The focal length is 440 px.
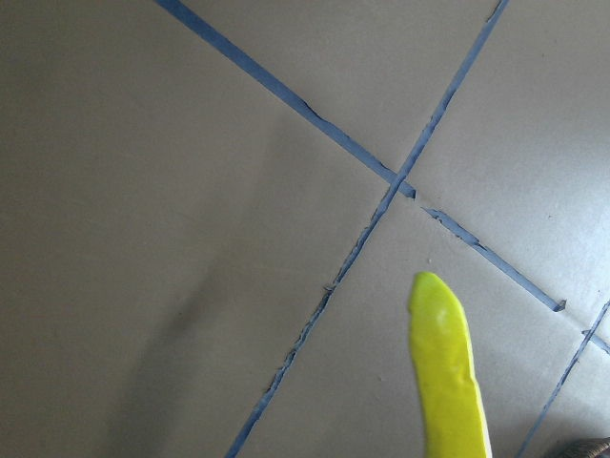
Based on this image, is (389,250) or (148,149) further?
(389,250)

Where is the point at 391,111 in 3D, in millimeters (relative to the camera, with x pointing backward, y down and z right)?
(-370, -100, 72)

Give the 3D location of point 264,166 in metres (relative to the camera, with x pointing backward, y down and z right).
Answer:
(-0.334, -0.049, -0.031)

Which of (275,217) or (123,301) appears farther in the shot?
(275,217)

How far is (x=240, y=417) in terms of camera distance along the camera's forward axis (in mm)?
379

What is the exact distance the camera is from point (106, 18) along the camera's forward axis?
268mm

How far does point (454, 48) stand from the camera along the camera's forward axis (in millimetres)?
382

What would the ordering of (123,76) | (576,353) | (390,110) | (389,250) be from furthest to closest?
1. (576,353)
2. (389,250)
3. (390,110)
4. (123,76)

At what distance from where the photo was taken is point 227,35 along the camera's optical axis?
30.1 centimetres

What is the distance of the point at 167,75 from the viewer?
291 mm

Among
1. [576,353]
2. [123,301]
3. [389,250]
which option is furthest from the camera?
[576,353]

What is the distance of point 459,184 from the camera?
422 millimetres

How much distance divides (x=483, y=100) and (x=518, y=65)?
0.166 ft

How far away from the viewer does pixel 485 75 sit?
1.323 feet

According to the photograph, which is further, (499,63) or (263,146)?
(499,63)

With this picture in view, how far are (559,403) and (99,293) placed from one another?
59.1cm

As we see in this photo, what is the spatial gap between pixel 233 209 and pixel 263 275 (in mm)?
60

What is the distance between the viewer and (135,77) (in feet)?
0.928

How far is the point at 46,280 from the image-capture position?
0.948 ft

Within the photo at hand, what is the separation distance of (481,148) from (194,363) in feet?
1.058

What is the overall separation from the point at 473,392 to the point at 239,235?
19.7 centimetres

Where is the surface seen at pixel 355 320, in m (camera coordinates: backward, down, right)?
(-0.407, 0.081, 0.046)

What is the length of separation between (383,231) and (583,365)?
406 millimetres
